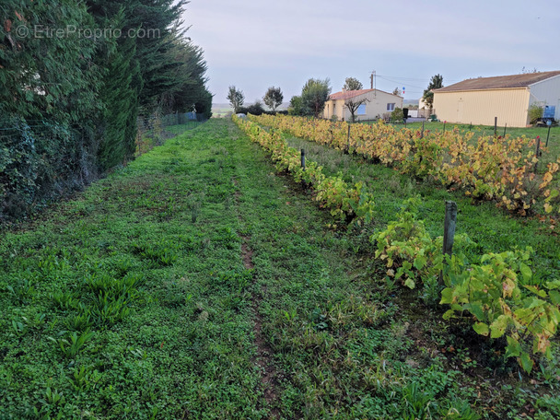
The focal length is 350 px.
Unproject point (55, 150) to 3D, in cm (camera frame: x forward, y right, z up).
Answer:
(696, -446, 118)

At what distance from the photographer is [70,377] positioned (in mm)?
2514

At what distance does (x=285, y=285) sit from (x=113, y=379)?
199cm

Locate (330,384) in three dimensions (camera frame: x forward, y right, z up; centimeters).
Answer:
(257, 37, -128)

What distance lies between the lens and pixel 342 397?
251cm

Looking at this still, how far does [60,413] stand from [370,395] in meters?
2.04

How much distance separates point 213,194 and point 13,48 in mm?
4193

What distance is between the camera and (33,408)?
2.19 m

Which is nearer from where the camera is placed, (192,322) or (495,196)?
(192,322)

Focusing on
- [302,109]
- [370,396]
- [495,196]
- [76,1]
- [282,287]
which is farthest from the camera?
[302,109]

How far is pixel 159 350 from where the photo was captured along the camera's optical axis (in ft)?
9.45

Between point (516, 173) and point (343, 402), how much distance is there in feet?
18.8

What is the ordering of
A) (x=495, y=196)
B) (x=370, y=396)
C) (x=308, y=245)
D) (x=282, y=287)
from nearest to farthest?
(x=370, y=396) → (x=282, y=287) → (x=308, y=245) → (x=495, y=196)

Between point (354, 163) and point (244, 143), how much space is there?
8.64 m

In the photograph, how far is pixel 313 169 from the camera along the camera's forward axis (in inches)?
303

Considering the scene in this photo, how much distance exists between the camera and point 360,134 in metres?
12.7

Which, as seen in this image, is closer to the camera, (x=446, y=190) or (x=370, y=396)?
(x=370, y=396)

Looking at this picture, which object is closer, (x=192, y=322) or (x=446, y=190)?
(x=192, y=322)

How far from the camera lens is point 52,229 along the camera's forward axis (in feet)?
17.8

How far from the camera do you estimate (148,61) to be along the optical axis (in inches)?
578

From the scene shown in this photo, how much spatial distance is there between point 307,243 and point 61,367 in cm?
334

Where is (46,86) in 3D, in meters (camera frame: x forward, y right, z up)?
(6.66, -4.44, 2.36)

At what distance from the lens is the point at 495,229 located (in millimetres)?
5461
